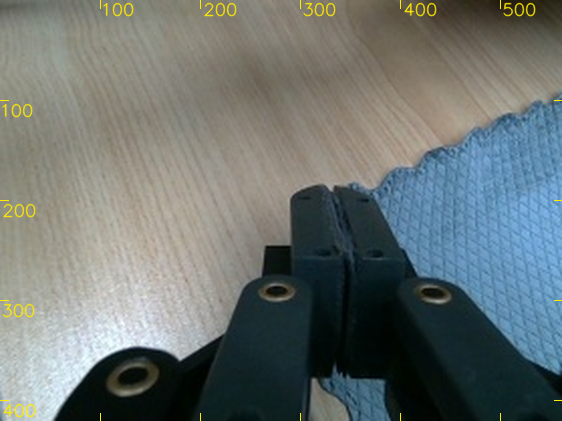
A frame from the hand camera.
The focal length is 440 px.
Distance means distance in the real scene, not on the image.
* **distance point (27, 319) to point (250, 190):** 0.064 meters
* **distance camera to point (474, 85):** 0.144 meters
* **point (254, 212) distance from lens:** 0.120 meters
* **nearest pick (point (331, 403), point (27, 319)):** point (331, 403)
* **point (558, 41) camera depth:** 0.156 meters
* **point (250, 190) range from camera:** 0.123 meters
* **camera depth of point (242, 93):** 0.139 meters
